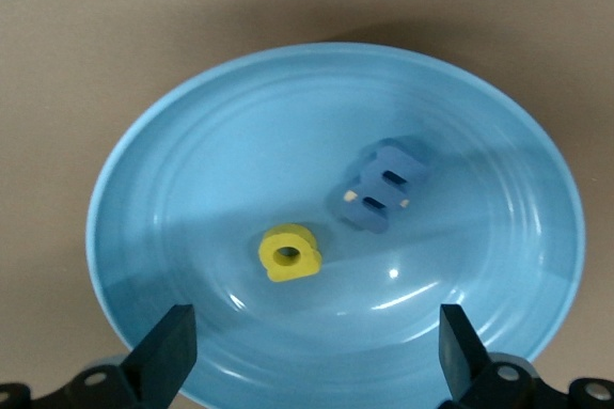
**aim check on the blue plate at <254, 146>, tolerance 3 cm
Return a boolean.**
False

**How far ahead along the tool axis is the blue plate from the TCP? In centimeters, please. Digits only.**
0.6

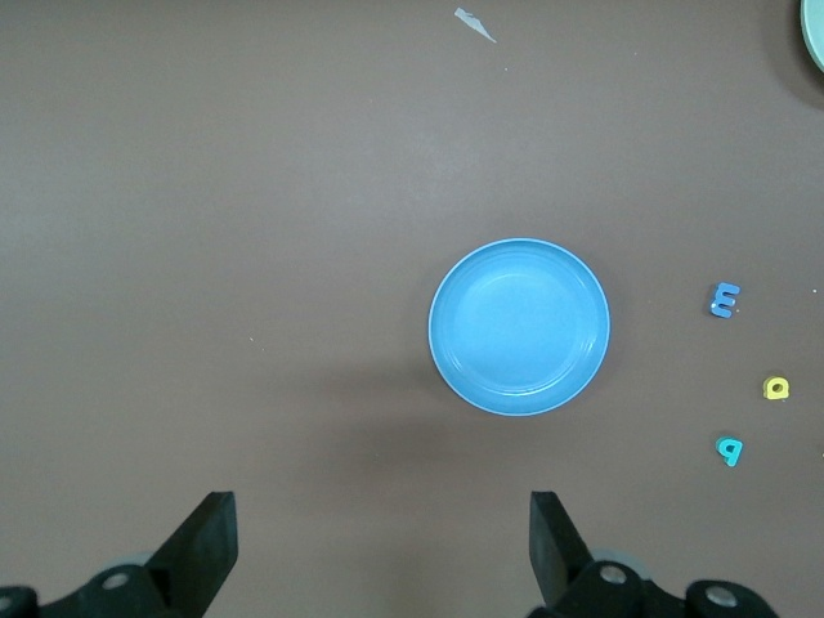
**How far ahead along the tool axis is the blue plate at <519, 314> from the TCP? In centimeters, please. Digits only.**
40.2

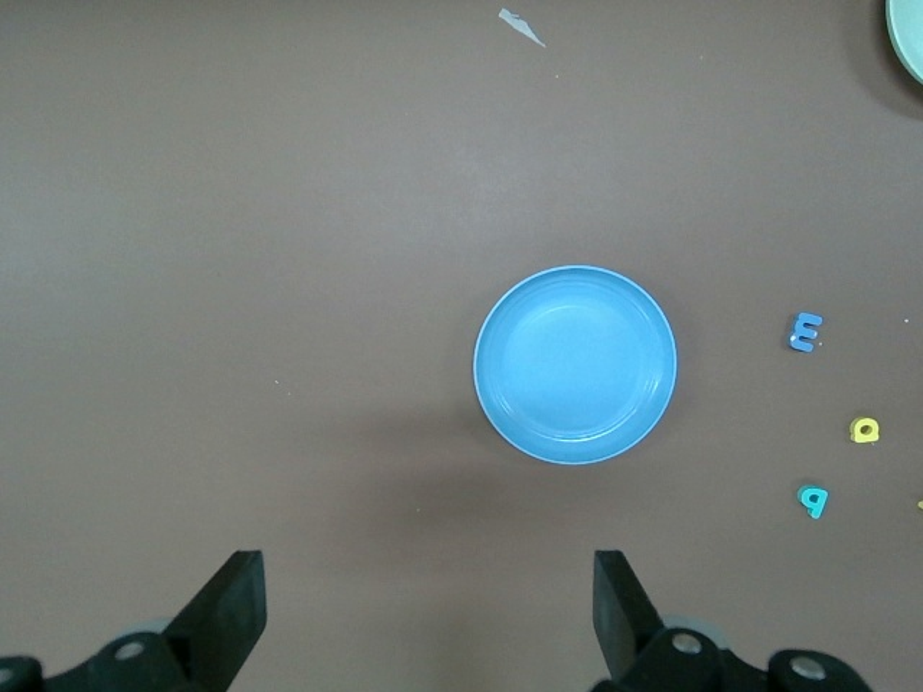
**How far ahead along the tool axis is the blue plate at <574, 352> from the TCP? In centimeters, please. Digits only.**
40.2

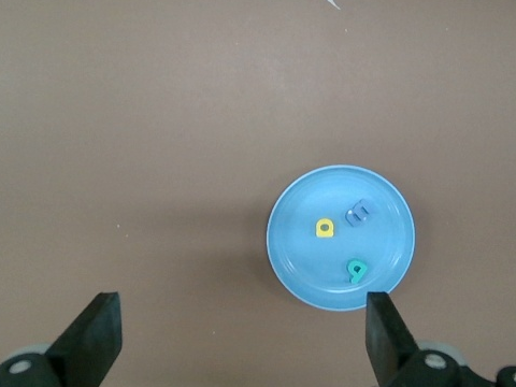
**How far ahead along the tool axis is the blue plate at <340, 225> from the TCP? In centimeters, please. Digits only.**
40.3

